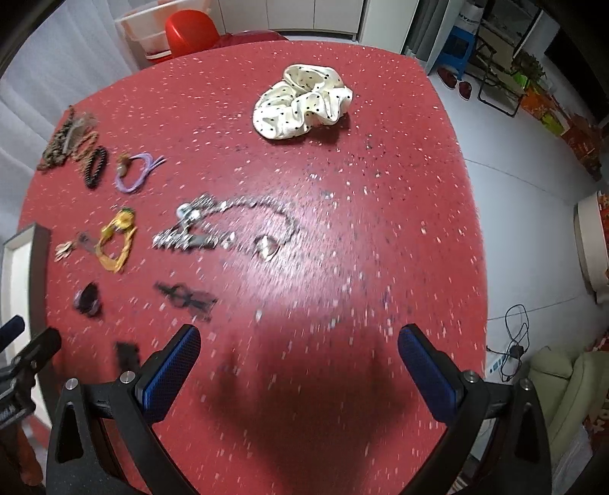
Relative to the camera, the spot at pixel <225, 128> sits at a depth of 21 centimeters.
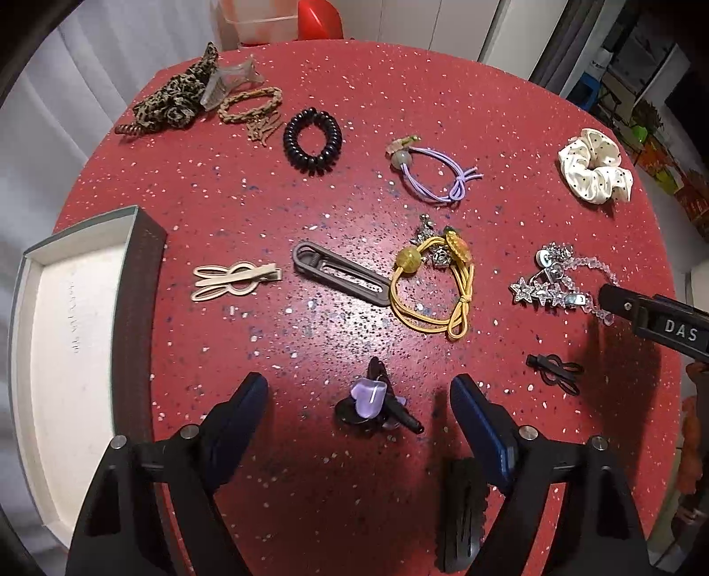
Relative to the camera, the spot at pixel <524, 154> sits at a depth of 18 centimeters.
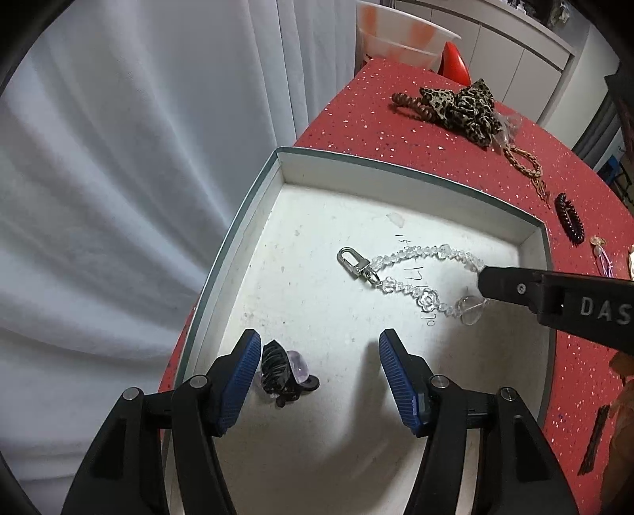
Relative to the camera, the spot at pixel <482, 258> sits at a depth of 15 centimeters.
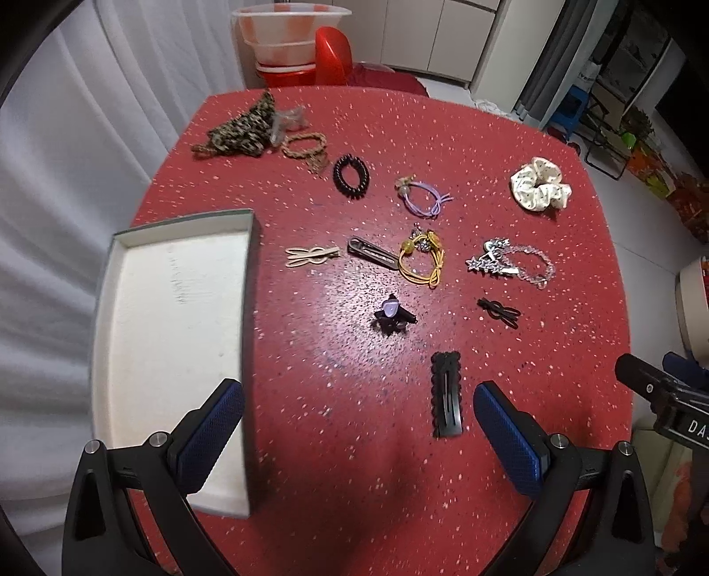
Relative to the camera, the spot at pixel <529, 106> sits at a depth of 106 centimeters.
